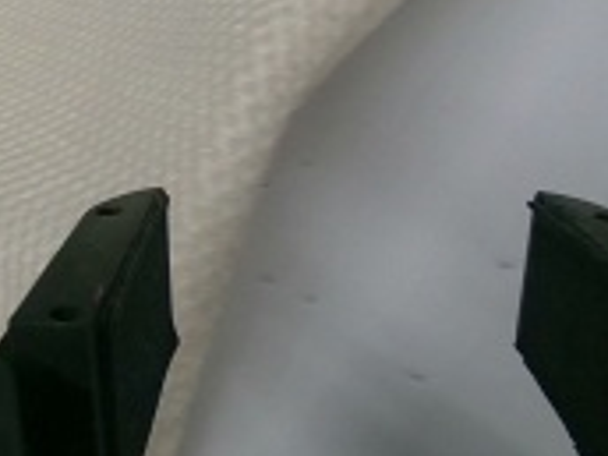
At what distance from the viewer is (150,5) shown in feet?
0.636

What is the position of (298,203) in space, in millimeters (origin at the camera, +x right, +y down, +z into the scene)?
(-1, -5, 156)

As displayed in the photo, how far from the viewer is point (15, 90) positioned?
0.193 metres

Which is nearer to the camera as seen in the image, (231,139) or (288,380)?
(288,380)

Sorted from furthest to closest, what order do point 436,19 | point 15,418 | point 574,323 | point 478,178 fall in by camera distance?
point 436,19 > point 478,178 > point 574,323 > point 15,418

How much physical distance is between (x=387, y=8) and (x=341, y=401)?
0.295 ft

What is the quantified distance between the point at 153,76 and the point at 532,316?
116mm

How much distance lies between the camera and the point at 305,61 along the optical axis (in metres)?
0.169

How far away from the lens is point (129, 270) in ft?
0.263

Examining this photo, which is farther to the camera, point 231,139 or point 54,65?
point 54,65

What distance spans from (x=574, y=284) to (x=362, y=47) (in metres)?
0.099

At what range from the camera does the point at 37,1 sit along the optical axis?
20.8 centimetres

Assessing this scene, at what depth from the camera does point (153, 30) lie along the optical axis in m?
0.189

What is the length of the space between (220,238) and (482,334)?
5.3 cm

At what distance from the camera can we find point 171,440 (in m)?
0.139

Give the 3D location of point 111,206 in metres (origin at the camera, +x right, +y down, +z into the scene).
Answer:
(-0.024, -0.003, 0.095)

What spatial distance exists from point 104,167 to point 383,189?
0.063 metres

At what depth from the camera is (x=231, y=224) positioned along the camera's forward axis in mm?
155

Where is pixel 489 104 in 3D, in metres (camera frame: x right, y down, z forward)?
(0.038, -0.026, 0.159)

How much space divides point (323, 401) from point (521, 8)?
9.7 centimetres

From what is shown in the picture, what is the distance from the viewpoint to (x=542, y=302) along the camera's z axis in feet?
0.312

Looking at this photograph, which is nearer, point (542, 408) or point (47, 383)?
point (47, 383)

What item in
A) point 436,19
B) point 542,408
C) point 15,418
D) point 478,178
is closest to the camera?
point 15,418
